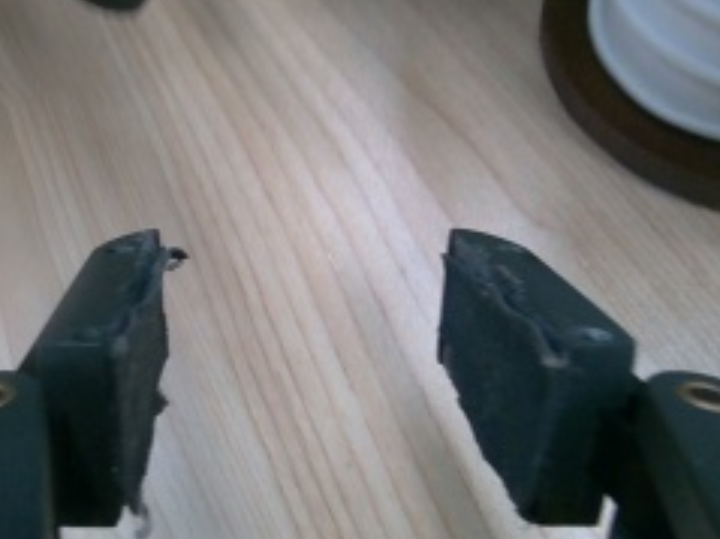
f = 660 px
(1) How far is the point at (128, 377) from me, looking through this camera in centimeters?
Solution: 7.3 centimeters
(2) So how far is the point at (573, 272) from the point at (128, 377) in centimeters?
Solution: 11.5 centimeters
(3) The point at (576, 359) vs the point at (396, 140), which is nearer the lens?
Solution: the point at (576, 359)
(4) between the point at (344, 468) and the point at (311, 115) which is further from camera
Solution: the point at (311, 115)
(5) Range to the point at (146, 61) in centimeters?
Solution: 20.3 centimeters
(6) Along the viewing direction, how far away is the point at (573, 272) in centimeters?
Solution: 15.9 centimeters
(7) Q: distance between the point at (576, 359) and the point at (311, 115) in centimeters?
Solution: 12.8 centimeters
